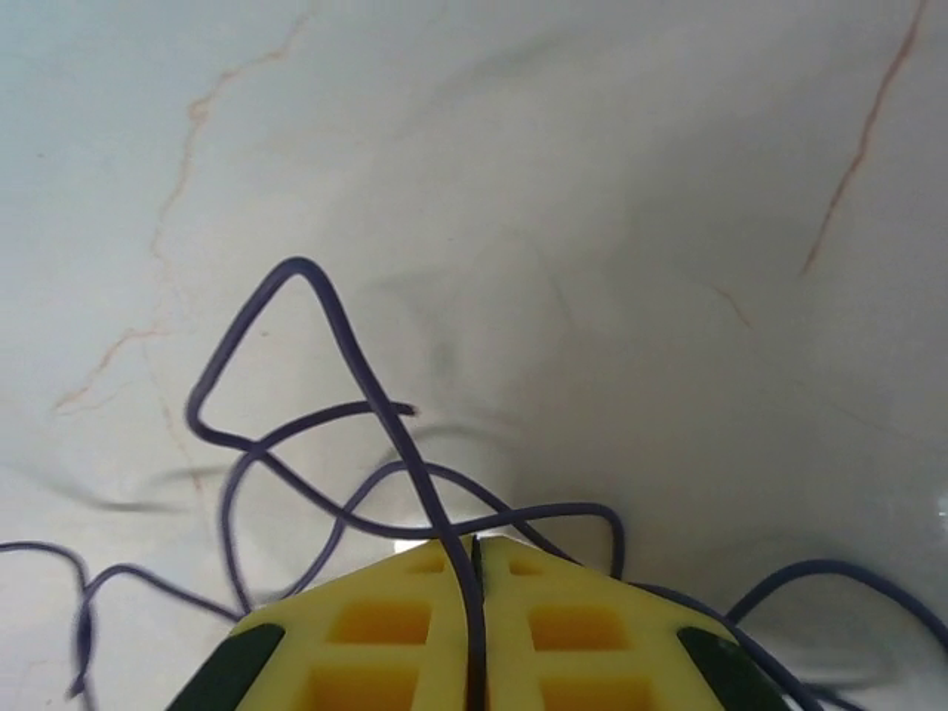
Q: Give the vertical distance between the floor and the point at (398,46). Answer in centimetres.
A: 0.0
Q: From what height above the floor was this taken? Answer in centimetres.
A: 8.5
